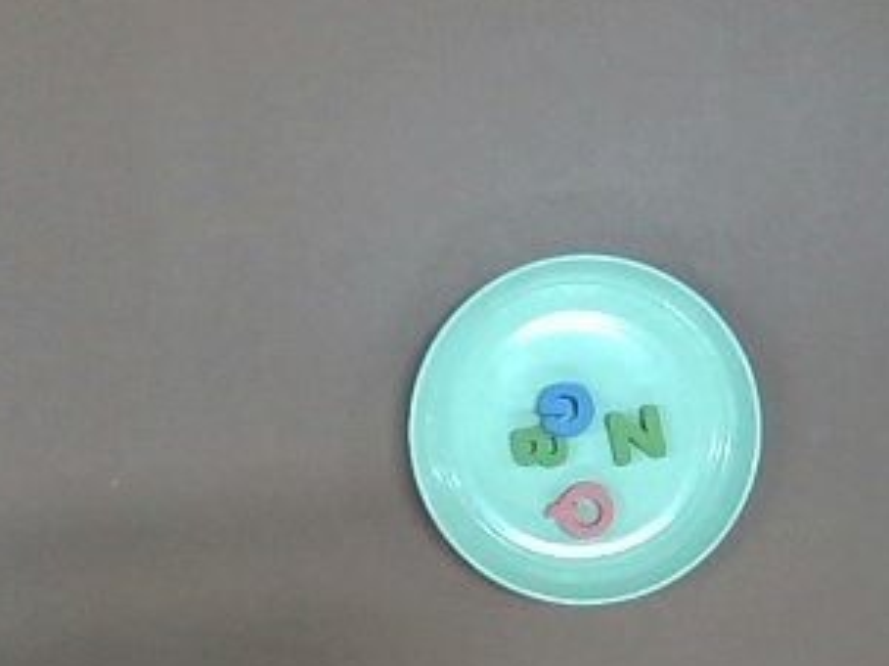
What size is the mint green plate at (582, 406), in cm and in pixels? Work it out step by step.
Physical span ≈ 19.7 cm
Edge pixels: (462, 553), (708, 306)
Span in the image = √((708 - 462)² + (553 - 306)²) = 349 px
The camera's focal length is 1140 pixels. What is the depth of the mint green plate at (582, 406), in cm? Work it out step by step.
Depth = focal length · physical span / span in the image = 1140 · 19.7 / 349 = 64.3 cm
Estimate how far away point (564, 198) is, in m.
0.662
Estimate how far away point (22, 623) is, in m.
0.677
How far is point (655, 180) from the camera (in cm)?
66.0
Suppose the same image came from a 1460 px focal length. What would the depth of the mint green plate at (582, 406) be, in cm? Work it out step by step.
Depth = focal length · physical span / span in the image = 1460 · 19.7 / 349 = 82.4 cm
